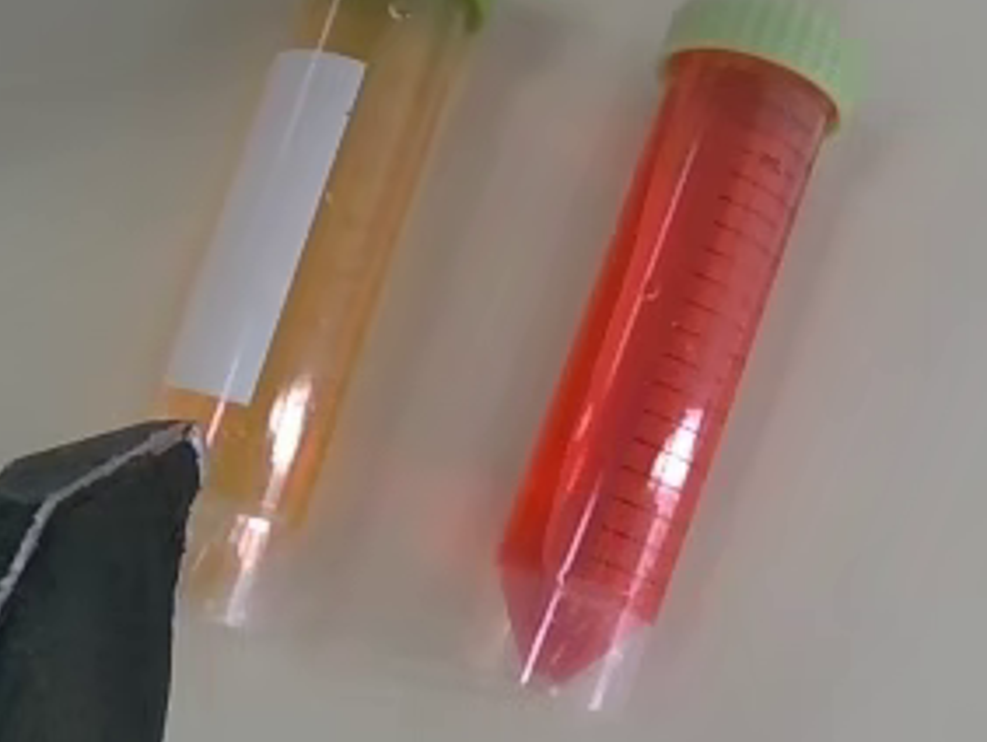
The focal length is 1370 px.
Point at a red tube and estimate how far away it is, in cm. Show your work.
Pixel: (656, 362)
Edges: (543, 683), (763, 60)
Apparent size = √((763 − 543)² + (683 − 60)²) = 661 px
True size ≈ 10.9 cm
Depth = focal length × true size ÷ apparent size = 1370 × 10.9 ÷ 661 = 22.6 cm
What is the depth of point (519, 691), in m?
0.23
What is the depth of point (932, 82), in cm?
26.3
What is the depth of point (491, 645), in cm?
22.9
